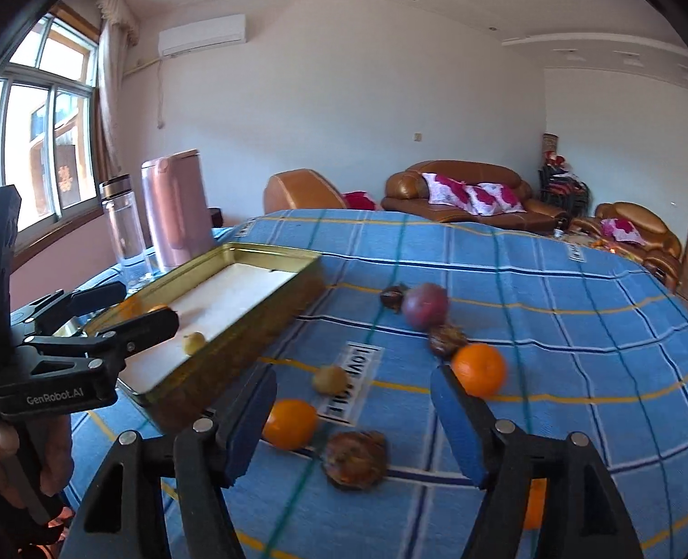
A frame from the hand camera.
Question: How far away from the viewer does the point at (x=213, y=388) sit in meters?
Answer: roughly 0.209 m

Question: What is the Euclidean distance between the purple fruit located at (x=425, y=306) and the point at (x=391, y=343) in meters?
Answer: roughly 0.051 m

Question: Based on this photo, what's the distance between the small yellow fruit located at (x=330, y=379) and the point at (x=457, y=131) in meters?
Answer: roughly 3.365 m

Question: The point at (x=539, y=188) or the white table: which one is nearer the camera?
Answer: not in this picture

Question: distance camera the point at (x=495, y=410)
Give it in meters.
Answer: roughly 0.182 m

